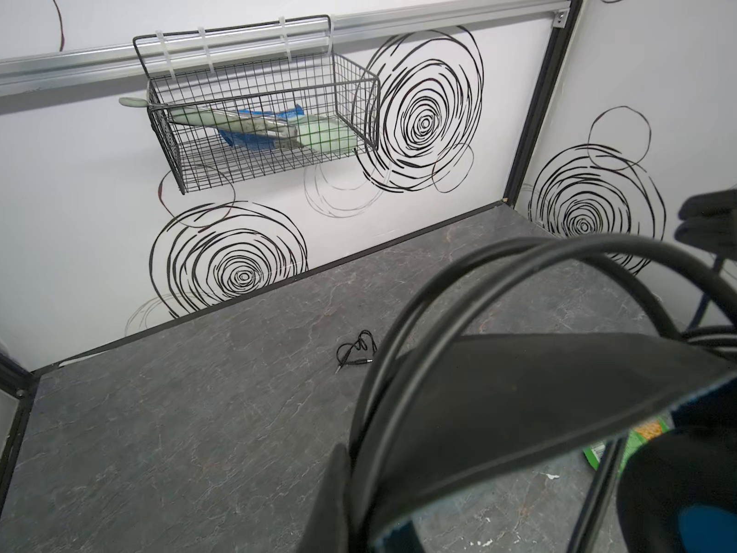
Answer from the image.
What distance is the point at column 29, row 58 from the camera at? 359 millimetres.
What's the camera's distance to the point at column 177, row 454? 450 millimetres.
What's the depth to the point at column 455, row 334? 73 millimetres.
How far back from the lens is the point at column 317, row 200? 667 millimetres.
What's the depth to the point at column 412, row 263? 721 millimetres.
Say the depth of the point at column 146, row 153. 481 millimetres.
